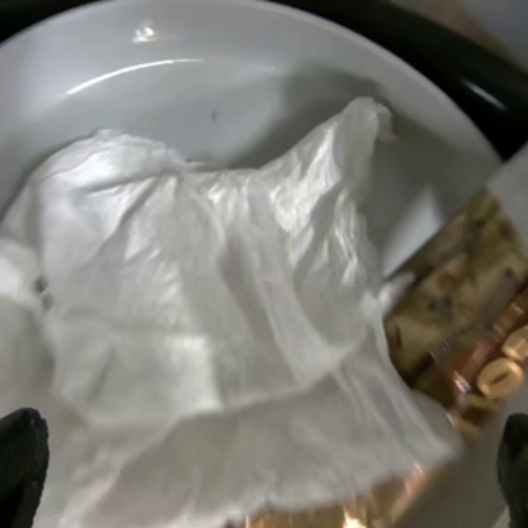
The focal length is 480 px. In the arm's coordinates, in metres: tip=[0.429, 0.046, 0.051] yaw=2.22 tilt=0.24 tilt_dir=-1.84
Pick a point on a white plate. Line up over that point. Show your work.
White plate: at (213, 75)
Spot straight below the gripper: (297, 331)
Offset right in the image: about -0.025 m
Offset up in the image: about 0.075 m
Image right, in the arm's axes = (cos(yaw), sin(yaw)) = (cos(2.22), sin(2.22)) = (-0.605, 0.797)
Image up, in the arm's axes = (-sin(yaw), cos(yaw)) = (-0.797, -0.605)
Move = offset right * image right + offset up * image up = -0.025 * (-0.605, 0.797) + 0.075 * (-0.797, -0.605) = (-0.045, -0.065) m
Goal = tip + move = (0.429, 0.046) + (-0.045, -0.065) = (0.384, -0.019) m
Length of the move = sqrt((-0.045)^2 + (-0.065)^2) = 0.079 m
Lined up to begin with (within 0.02 m)? 0.079 >= 0.02, so no
